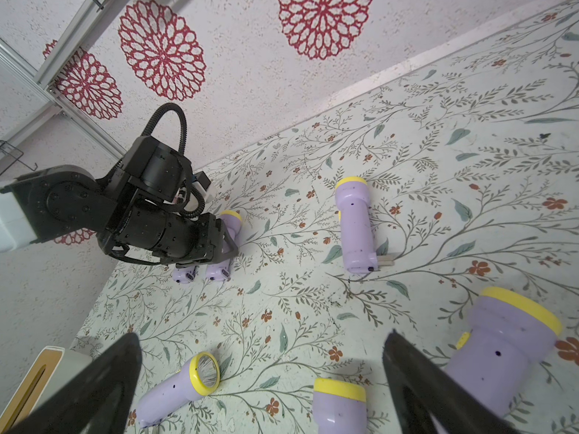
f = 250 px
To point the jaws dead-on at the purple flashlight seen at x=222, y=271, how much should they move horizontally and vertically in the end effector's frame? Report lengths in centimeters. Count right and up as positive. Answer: (-7.1, -18.9)
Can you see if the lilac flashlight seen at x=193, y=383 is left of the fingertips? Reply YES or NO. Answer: YES
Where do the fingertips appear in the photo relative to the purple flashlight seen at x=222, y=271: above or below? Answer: below
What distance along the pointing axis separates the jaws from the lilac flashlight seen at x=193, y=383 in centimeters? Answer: 11.6
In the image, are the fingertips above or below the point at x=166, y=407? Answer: above
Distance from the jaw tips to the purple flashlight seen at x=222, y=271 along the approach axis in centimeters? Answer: 26.8
